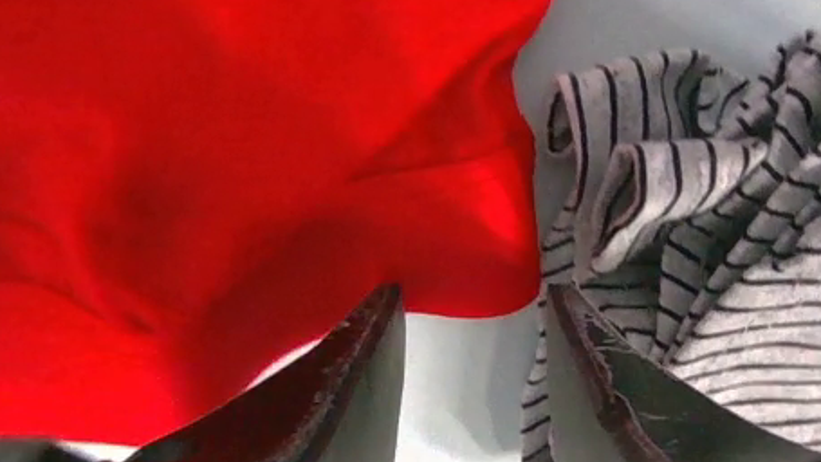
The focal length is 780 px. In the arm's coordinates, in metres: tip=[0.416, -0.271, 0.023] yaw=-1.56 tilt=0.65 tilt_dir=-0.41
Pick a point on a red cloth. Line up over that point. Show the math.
Red cloth: pixel (127, 6)
Going straight down, the gripper lands at: (469, 301)
Error right in the image ≈ -0.054 m
Error up in the image ≈ 0.057 m
Image right, in the arm's axes = (cos(yaw), sin(yaw)) = (cos(-1.56), sin(-1.56)) = (0.011, -1.000)
Image up, in the arm's axes = (-sin(yaw), cos(yaw)) = (1.000, 0.011)
Move = error right · image right + error up · image up = -0.054 · (0.011, -1.000) + 0.057 · (1.000, 0.011) = (0.056, 0.055) m
Target = tip + move = (0.416, -0.271) + (0.056, 0.055) = (0.472, -0.216) m
Distance to move = √(0.056² + 0.055²) = 0.078 m
Lined up already (within 0.02 m)? 0.078 ≥ 0.02, so no
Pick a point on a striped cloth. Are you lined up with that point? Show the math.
Striped cloth: pixel (816, 248)
Going straight down, the gripper lands at: (469, 301)
Error right in the image ≈ 0.062 m
Error up in the image ≈ 0.011 m
Image right, in the arm's axes = (cos(yaw), sin(yaw)) = (cos(-1.56), sin(-1.56)) = (0.011, -1.000)
Image up, in the arm's axes = (-sin(yaw), cos(yaw)) = (1.000, 0.011)
Move = error right · image right + error up · image up = 0.062 · (0.011, -1.000) + 0.011 · (1.000, 0.011) = (0.012, -0.062) m
Target = tip + move = (0.416, -0.271) + (0.012, -0.062) = (0.428, -0.333) m
Distance to move = √(0.012² + (-0.062)²) = 0.063 m
Lined up (within 0.02 m)? 0.063 ≥ 0.02, so no
